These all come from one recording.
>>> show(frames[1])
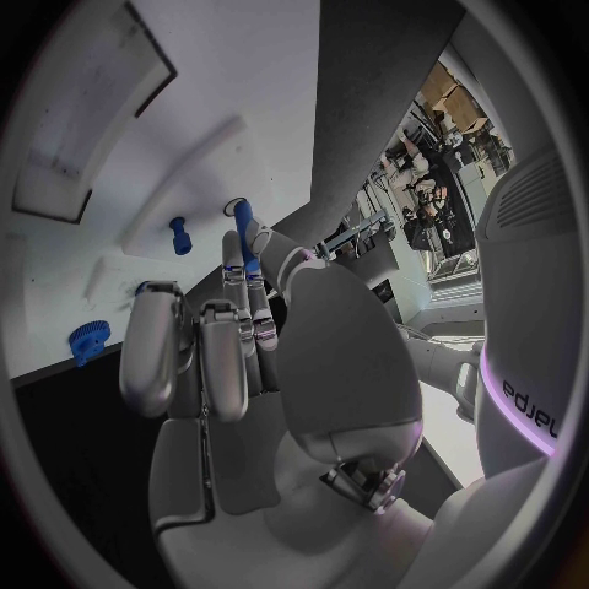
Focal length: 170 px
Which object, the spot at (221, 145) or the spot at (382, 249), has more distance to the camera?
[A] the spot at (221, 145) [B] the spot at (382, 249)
[B]
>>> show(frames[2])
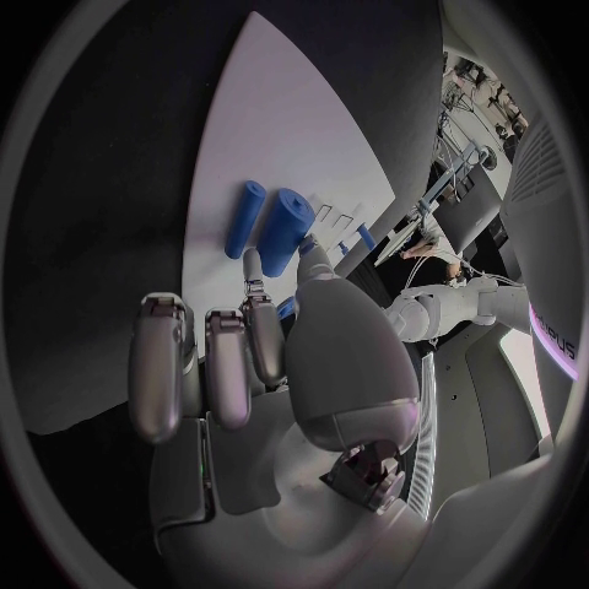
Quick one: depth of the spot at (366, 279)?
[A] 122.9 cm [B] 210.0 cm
[B]
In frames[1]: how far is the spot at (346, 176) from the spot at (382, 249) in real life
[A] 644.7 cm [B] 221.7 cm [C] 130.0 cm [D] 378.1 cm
[C]
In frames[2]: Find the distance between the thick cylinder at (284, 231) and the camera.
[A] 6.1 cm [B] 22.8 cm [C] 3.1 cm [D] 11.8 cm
[D]
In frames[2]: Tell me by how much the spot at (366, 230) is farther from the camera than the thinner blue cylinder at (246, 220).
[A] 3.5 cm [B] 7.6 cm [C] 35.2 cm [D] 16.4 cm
[D]
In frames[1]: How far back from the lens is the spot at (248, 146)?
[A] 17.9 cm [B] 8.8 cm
[B]
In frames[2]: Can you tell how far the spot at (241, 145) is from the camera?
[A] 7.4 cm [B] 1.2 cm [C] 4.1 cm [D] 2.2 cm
[A]
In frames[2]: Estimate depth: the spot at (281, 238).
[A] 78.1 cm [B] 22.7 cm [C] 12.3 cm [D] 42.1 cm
[C]
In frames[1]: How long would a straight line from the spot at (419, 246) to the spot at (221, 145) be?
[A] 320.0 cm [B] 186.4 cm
[A]
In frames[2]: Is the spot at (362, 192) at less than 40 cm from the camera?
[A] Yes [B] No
[A]
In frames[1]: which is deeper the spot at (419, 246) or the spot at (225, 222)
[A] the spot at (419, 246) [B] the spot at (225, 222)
[A]
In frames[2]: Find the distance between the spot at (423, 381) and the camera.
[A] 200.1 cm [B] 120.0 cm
[A]
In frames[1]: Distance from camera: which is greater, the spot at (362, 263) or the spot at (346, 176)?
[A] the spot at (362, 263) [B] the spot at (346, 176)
[A]
